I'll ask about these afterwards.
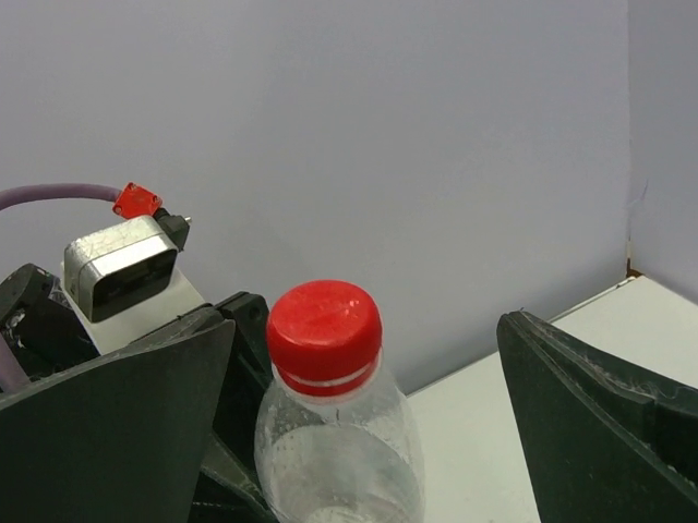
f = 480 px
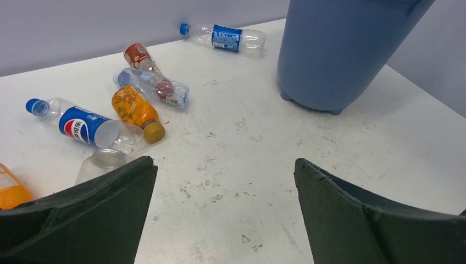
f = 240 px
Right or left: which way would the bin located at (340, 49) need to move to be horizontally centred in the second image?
left
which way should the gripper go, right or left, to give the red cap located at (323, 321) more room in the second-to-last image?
right
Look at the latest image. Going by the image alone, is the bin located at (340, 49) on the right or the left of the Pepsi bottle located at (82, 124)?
right
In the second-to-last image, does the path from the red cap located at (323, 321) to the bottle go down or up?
down
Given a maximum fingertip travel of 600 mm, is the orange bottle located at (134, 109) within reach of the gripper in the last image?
Yep.
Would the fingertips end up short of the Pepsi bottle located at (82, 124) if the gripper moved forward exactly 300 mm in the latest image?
Nope.
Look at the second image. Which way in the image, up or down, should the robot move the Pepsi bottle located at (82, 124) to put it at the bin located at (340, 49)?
up
